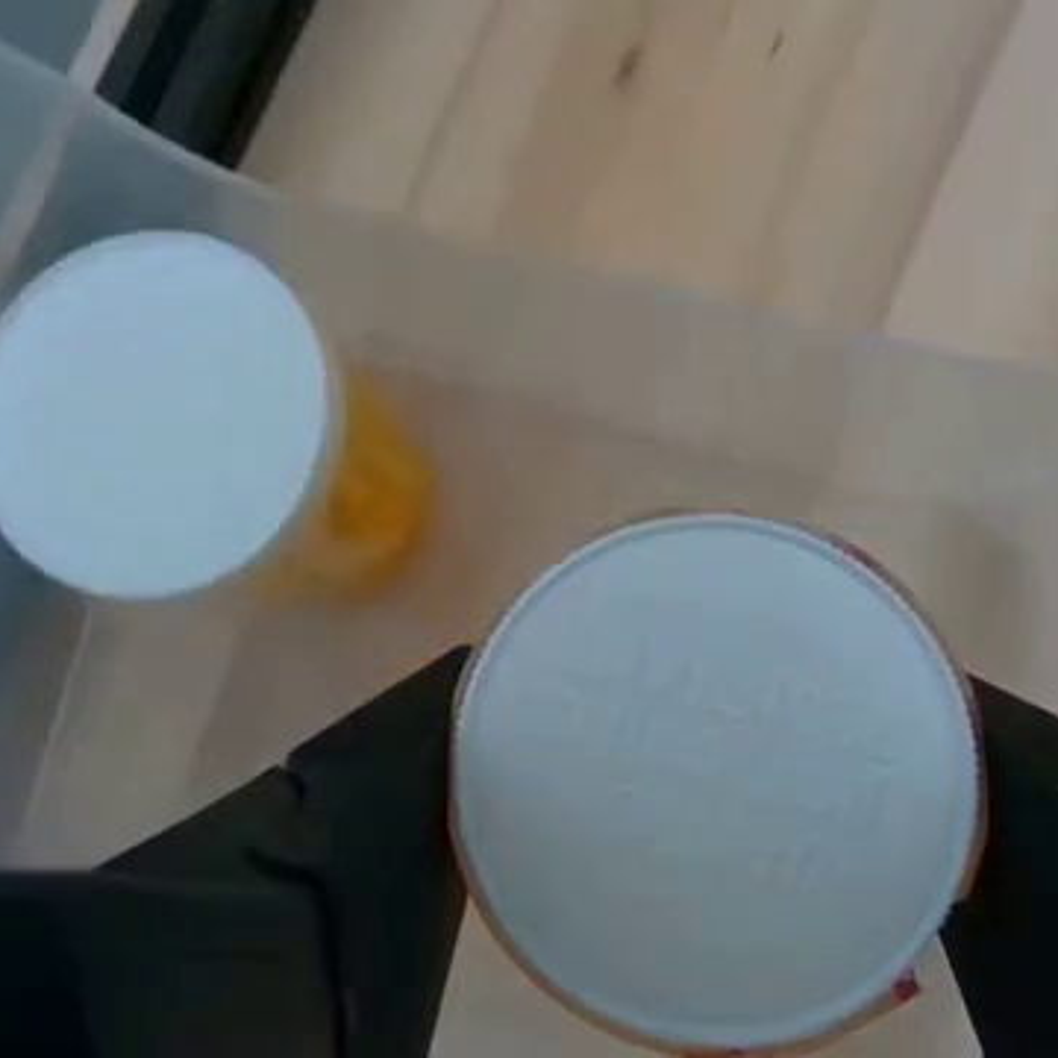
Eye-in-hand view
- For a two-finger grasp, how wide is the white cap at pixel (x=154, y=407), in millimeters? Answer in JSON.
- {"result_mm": 44}
